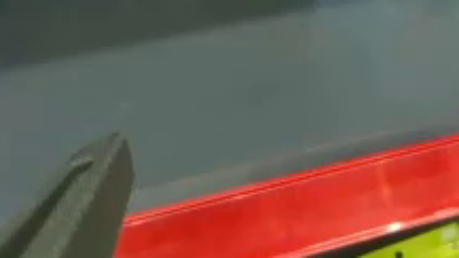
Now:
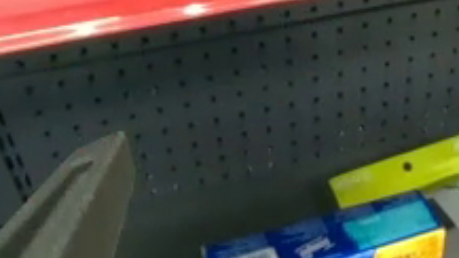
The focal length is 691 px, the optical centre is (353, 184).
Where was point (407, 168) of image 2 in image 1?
[399, 256]
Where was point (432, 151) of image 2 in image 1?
[422, 240]
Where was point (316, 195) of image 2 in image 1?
out of view
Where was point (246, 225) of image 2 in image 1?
out of view
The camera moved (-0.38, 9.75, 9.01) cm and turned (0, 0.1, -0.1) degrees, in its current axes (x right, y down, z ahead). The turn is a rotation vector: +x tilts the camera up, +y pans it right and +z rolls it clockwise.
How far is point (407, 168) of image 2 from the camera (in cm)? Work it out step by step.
Same point in image 1: (399, 256)
Lens distortion: small
Corrected for the turn = (399, 256) rotated by (0, -0.1, 0.1) degrees = (398, 256)
Disparity in y = 256 - 168 = 88 px
Pixels from centre = 256 - 184 = 72 px
Depth = (focal length × move down - pixels from centre × move ahead) / disparity = (691 × 9.75 - 72 × 9.01) / 88 = (6737.25 - 648.72) / 88 = 6088.53 / 88 = 69.2 cm
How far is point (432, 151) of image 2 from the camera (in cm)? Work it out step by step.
Same point in image 1: (422, 240)
Lens distortion: small
Corrected for the turn = (422, 240) rotated by (0, -0.1, 0.1) degrees = (421, 240)
Disparity in y = 240 - 151 = 89 px
Pixels from centre = 240 - 184 = 56 px
Depth = (focal length × move down - pixels from centre × move ahead) / disparity = (691 × 9.75 - 56 × 9.01) / 89 = (6737.25 - 504.56) / 89 = 6232.69 / 89 = 70.0 cm
